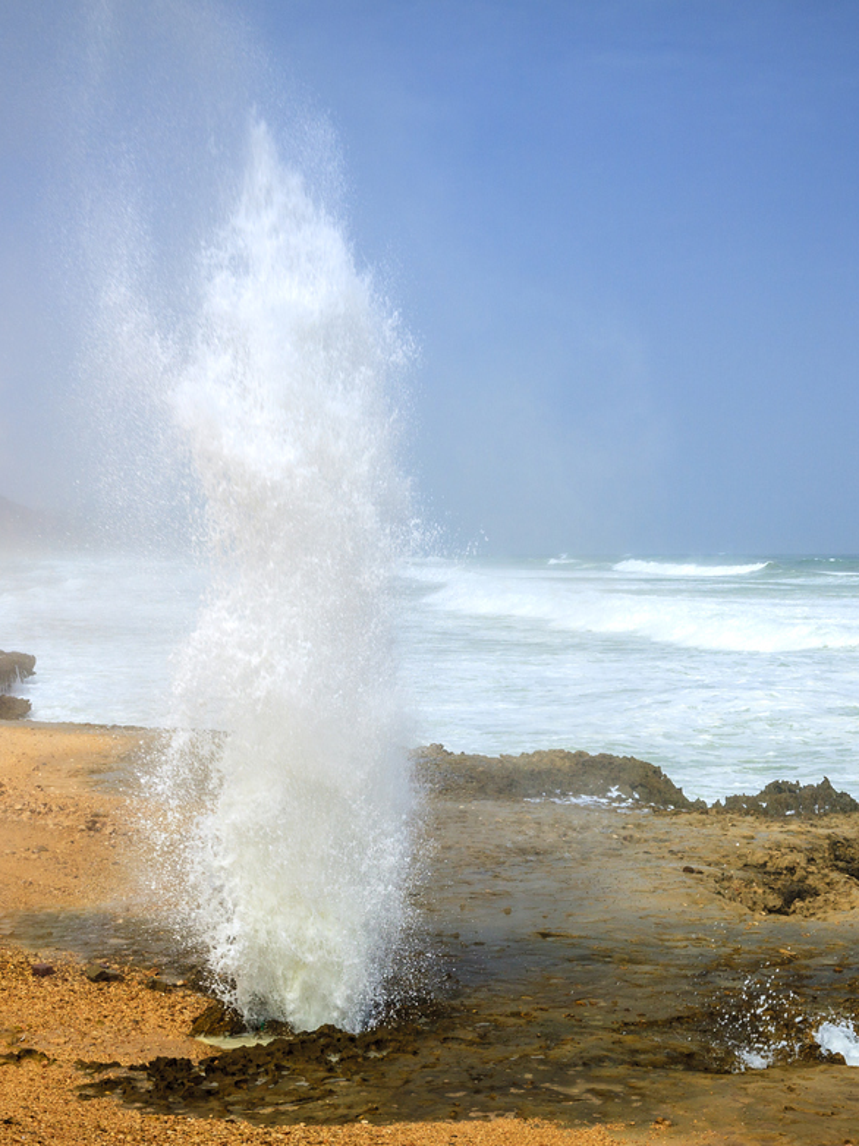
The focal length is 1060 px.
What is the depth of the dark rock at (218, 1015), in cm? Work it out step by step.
Edges: (190, 1028), (248, 1028)
True span ≈ 28.3 cm
Apparent span = 248 - 190 = 58 px
Distance from the camera = focal length * true span / apparent span = 1060 * 28.3 / 58 = 517.2 cm
